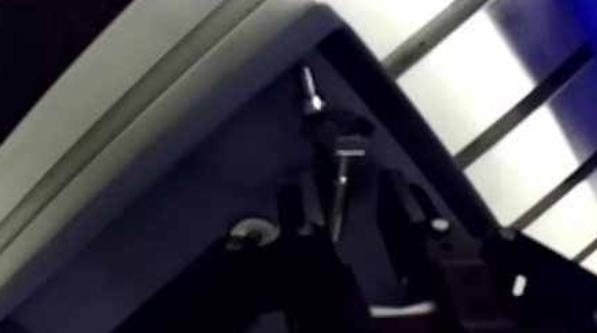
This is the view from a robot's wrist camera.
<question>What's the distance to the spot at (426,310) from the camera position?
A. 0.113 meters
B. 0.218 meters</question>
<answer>A.</answer>
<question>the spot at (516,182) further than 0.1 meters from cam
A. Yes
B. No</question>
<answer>A.</answer>
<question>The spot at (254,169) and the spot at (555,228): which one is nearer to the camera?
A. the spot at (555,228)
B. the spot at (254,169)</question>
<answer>B.</answer>
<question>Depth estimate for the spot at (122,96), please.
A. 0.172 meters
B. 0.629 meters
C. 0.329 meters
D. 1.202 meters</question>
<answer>A.</answer>
